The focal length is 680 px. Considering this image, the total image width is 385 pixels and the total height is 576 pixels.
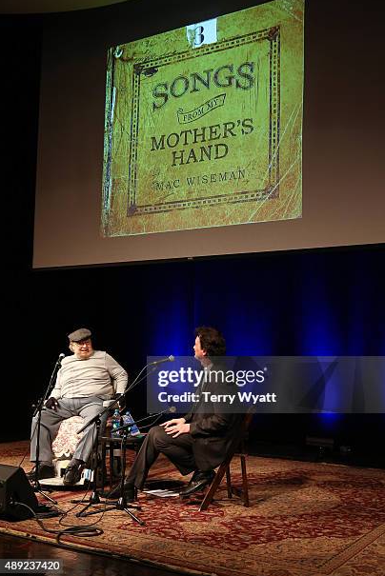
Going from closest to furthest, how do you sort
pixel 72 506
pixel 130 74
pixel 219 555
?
1. pixel 219 555
2. pixel 72 506
3. pixel 130 74

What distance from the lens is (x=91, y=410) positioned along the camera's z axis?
5105 mm

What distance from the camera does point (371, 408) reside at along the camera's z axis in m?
6.21

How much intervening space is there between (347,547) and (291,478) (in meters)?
1.89

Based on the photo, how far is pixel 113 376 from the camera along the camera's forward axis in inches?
211

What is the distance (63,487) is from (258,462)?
193 centimetres

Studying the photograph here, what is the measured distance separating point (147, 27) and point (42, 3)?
1113mm

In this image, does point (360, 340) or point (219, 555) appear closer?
point (219, 555)

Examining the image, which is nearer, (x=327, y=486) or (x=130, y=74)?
(x=327, y=486)

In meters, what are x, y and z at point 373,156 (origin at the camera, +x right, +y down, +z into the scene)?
(1.25, -0.91, 4.74)

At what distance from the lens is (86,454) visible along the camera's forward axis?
4695 mm

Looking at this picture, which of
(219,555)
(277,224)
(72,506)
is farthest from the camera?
(277,224)

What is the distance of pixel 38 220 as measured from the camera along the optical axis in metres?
6.38

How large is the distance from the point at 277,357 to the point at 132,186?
2.25 meters

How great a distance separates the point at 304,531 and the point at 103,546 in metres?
1.09

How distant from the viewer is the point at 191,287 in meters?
7.39

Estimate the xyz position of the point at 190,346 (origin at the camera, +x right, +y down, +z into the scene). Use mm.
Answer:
(-26, 624, 7325)

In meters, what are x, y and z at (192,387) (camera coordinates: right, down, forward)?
(0.01, 1.06, 7.20)

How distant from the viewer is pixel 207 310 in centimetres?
725

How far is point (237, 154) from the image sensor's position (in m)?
5.30

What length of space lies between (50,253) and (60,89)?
154 cm

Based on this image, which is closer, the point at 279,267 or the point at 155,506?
the point at 155,506

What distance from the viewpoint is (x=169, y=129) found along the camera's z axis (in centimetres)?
569
